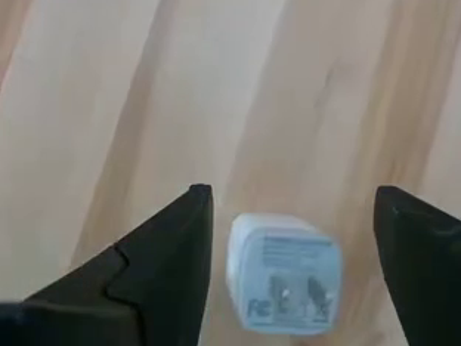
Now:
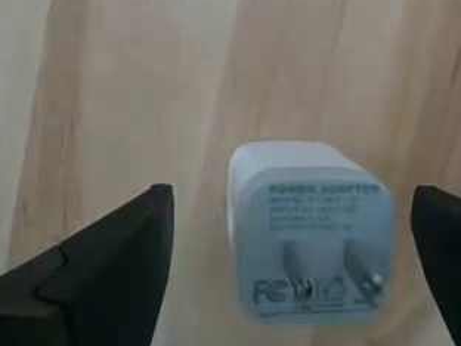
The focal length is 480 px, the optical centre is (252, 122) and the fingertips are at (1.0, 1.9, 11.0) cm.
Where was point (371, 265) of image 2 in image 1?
[326, 290]
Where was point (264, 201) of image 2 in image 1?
[260, 246]
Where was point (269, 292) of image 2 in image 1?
[258, 308]
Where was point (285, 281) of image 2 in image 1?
[270, 302]
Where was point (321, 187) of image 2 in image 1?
[297, 240]
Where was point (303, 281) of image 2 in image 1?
[281, 302]
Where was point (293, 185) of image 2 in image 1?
[279, 238]
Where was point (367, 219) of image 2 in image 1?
[324, 264]
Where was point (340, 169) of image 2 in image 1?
[309, 231]
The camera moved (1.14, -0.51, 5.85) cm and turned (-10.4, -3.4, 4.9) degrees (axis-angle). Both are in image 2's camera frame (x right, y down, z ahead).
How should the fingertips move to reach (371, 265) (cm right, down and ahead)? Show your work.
In image 1: (326, 290)
Lens distortion: small
Corrected for the turn = (326, 290) rotated by (10.4, 3.4, -4.9) degrees = (362, 191)
Shift in y = 191 - 265 = -74 px
Pixels from centre = 191 - 122 = 69 px
Depth = (focal length * move down - pixels from centre * move ahead) / shift = (480 * (-0.51) - 69 * 5.85) / (-74) = (-244.8 - 403.65) / (-74) = -648.45 / (-74) = 8.8 cm
Right of the camera = (x - centre x) * depth / focal length = (371 - 252) * 8.8 / 480 = 2.2 cm
Down from the camera = (y - centre y) * depth / focal length = (265 - 122) * 8.8 / 480 = 2.6 cm
From the fingertips = (right, down, depth) - fingertips = (2.2, 2.6, 8.8) - (1.0, 1.9, 11.0) = (1.2, 0.7, -2.2) cm
Is that point where the fingertips would close? yes
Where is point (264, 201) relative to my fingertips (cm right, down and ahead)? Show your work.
In image 1: (260, 246)
Lens distortion: small
Corrected for the turn = (260, 246) rotated by (10.4, 3.4, -4.9) degrees = (295, 154)
Shift in y = 154 - 201 = -47 px
Pixels from centre = 154 - 122 = 32 px
Depth = (focal length * move down - pixels from centre * move ahead) / shift = (480 * (-0.51) - 32 * 5.85) / (-47) = (-244.8 - 187.2) / (-47) = -432 / (-47) = 9.2 cm
Right of the camera = (x - centre x) * depth / focal length = (264 - 252) * 9.2 / 480 = 0.2 cm
Down from the camera = (y - centre y) * depth / focal length = (201 - 122) * 9.2 / 480 = 1.5 cm
From the fingertips = (right, down, depth) - fingertips = (0.2, 1.5, 9.2) - (1.0, 1.9, 11.0) = (-0.8, -0.4, -1.8) cm
Is that point where the fingertips would close? yes
